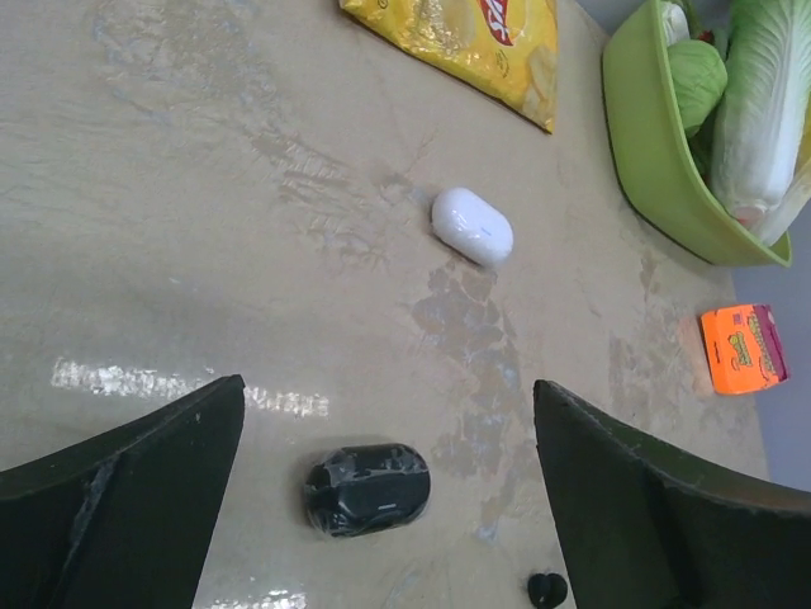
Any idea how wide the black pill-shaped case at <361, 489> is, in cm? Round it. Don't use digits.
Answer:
four centimetres
